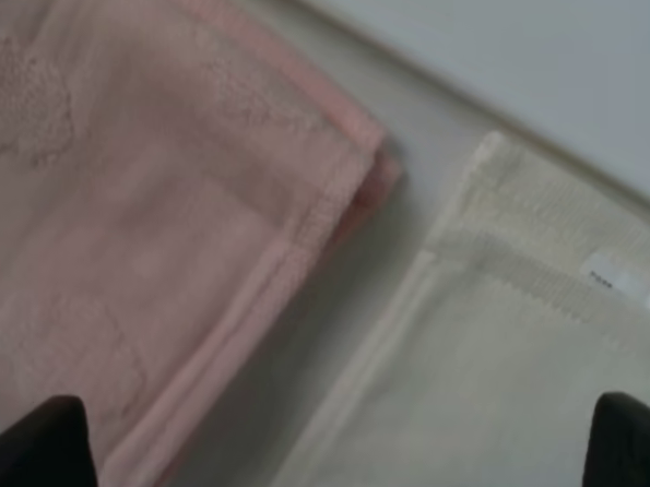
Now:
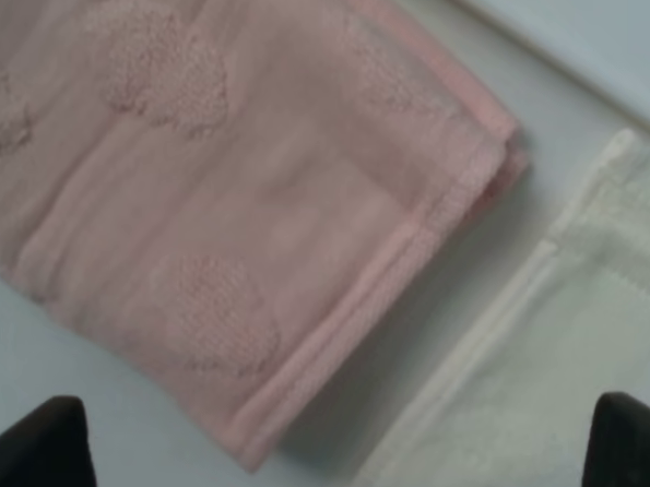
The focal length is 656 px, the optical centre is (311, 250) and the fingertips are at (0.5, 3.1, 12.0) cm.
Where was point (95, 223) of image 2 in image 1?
out of view
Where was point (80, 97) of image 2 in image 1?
out of view
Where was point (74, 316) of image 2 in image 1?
out of view
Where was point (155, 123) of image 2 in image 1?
out of view
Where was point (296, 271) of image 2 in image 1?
[162, 302]
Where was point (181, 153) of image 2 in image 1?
[24, 183]
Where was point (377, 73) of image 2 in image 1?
[230, 86]
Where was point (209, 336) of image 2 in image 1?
[63, 382]
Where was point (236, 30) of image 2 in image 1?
[80, 51]
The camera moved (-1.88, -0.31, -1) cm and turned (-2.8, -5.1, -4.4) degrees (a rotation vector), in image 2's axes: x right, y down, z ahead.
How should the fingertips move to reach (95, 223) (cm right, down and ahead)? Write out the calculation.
Match in image 1: out of view, so can't triangulate
Depth by eye ≈ 18.1 cm
Right of the camera = (x − centre x) × depth / focal length = (95 − 311) × 18.1 / 656 = -6.0 cm
Down from the camera = (y − centre y) × depth / focal length = (223 − 250) × 18.1 / 656 = -0.7 cm
Offset = (right, down, depth) − fingertips = (-6.0, -0.7, 18.1) − (0.5, 3.1, 12.0) = (-6.5, -3.8, 6.1) cm
Would the fingertips close on that exact spot? no
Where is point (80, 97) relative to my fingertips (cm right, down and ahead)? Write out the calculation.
Match in image 1: out of view, so can't triangulate
Depth by eye ≈ 18.1 cm
Right of the camera = (x − centre x) × depth / focal length = (80 − 311) × 18.1 / 656 = -6.4 cm
Down from the camera = (y − centre y) × depth / focal length = (97 − 250) × 18.1 / 656 = -4.2 cm
Offset = (right, down, depth) − fingertips = (-6.4, -4.2, 18.1) − (0.5, 3.1, 12.0) = (-6.9, -7.3, 6.1) cm
Would the fingertips close on that exact spot? no
